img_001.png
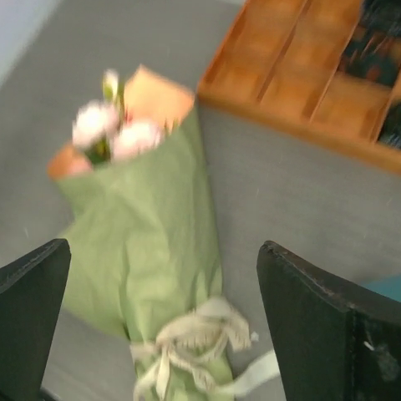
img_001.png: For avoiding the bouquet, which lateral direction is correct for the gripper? right
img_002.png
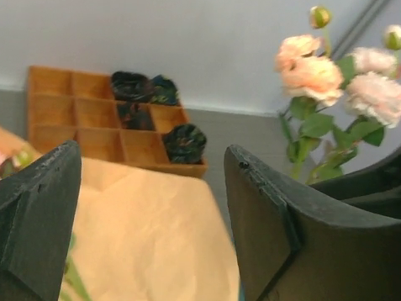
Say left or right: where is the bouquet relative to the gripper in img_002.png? right
